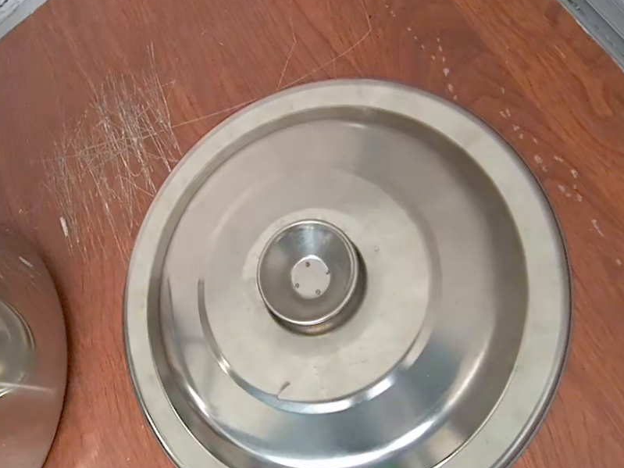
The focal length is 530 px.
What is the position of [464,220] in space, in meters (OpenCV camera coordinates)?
(0.079, -0.005, 0.300)

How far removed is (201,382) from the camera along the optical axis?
298 mm

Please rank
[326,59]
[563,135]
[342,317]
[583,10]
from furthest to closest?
[583,10]
[326,59]
[563,135]
[342,317]

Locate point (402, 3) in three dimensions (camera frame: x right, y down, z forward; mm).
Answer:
(53, -133, 366)

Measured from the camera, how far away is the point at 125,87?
0.402 metres

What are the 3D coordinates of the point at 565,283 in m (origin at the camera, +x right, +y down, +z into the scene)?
(0.125, 0.025, 0.286)

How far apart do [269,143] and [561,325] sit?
19.2 centimetres

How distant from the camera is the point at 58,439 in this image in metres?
0.321

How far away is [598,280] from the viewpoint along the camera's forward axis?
11.38 inches

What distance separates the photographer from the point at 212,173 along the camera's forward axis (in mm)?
350

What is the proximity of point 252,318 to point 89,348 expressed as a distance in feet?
0.410

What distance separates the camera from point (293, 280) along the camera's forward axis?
30.3cm

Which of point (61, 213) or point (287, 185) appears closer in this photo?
point (287, 185)

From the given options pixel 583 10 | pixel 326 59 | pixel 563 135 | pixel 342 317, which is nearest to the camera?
pixel 342 317

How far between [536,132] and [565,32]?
5.8 cm

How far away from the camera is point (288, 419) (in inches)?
11.17

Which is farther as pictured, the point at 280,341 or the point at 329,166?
the point at 329,166

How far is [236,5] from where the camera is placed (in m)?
0.398

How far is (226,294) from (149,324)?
0.055 metres

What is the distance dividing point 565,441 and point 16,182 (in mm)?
407

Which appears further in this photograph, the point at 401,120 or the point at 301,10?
the point at 301,10

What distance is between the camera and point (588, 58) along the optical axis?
32.8cm

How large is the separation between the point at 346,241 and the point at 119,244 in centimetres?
16.7
